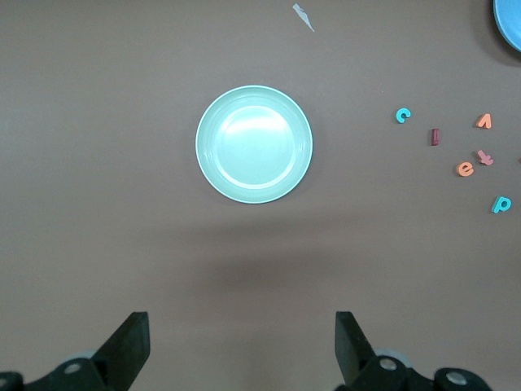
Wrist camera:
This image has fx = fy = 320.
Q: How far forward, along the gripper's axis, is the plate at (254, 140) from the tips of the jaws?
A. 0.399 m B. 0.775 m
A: A
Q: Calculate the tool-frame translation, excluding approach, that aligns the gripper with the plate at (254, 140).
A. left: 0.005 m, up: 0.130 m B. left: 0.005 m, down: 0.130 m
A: A
